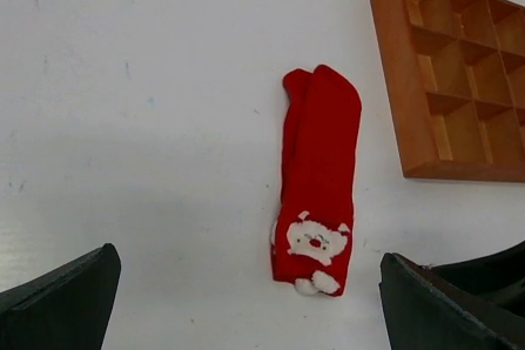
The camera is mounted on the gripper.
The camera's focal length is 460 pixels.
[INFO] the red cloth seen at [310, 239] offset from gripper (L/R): 5 centimeters right
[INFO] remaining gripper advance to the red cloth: 17 centimeters
